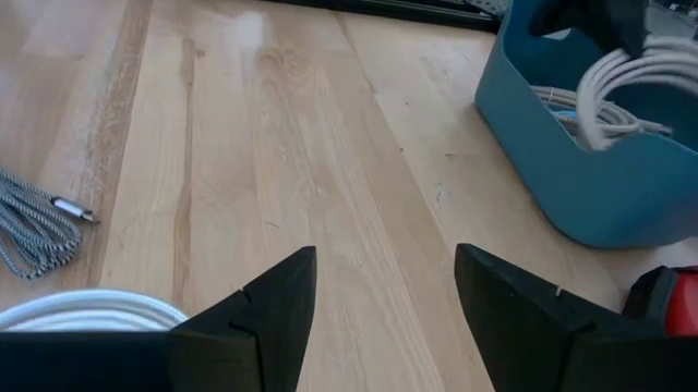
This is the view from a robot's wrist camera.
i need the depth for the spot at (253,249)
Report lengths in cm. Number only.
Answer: 23.4
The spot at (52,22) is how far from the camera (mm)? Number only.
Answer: 356
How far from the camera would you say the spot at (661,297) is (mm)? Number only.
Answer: 256
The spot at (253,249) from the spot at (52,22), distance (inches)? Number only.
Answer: 13.5
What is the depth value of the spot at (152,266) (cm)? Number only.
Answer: 21.1
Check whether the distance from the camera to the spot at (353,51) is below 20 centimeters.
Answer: No.
